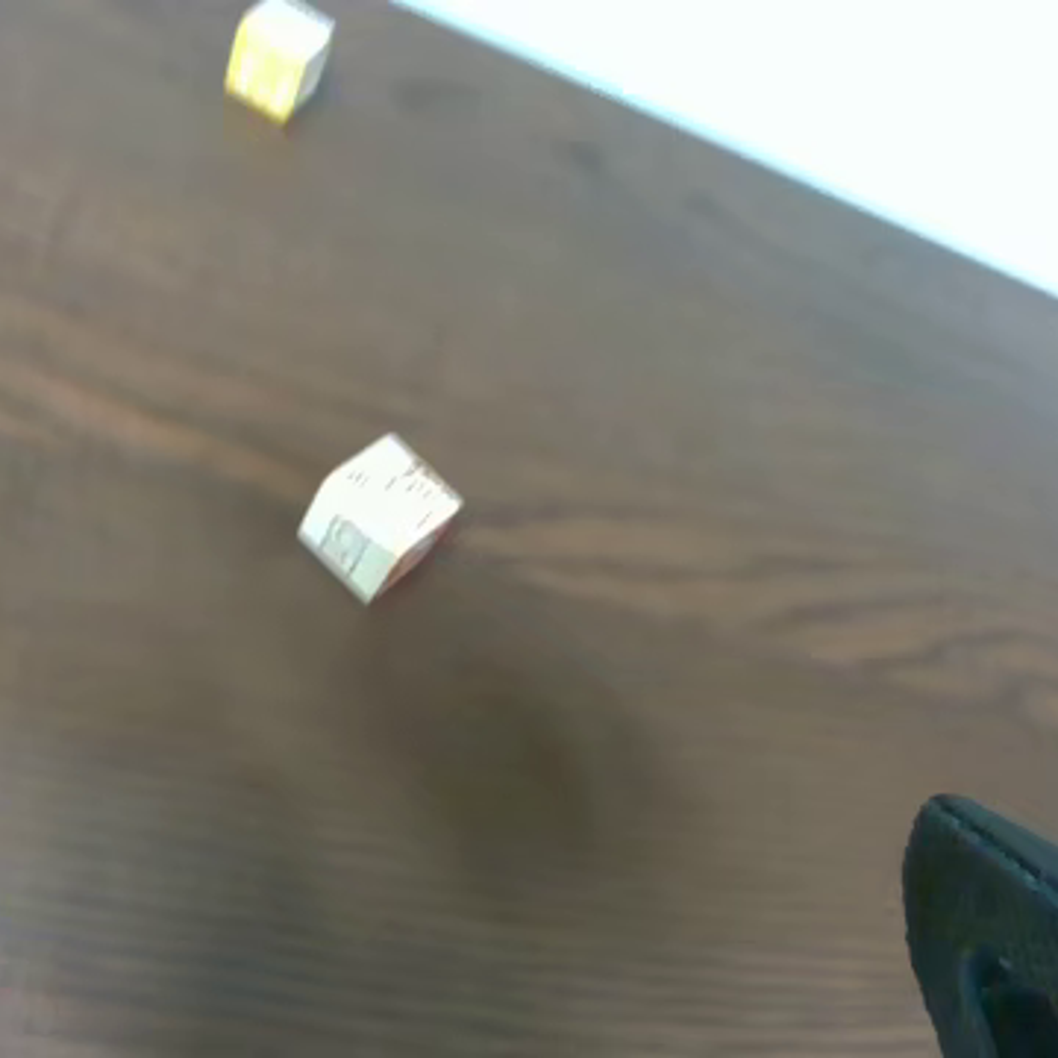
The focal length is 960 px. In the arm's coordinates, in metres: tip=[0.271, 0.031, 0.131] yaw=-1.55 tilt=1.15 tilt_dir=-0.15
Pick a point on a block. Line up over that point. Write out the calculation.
Block: pixel (386, 504)
Where the gripper would land: below the image
Offset right in the image ≈ 0.026 m
Offset up in the image ≈ 0.139 m
Image right, in the arm's axes = (cos(yaw), sin(yaw)) = (cos(-1.55), sin(-1.55)) = (0.021, -1.000)
Image up, in the arm's axes = (-sin(yaw), cos(yaw)) = (1.000, 0.021)
Move = offset right × image right + offset up × image up = 0.026 × (0.021, -1.000) + 0.139 × (1.000, 0.021) = (0.140, -0.023) m
New position = tip + move = (0.271, 0.031) + (0.140, -0.023) = (0.411, 0.008) m
Length of the move = √(0.140² + (-0.023)²) = 0.142 m
Lined up to begin with (within 0.02 m)? 0.142 ≥ 0.02, so no
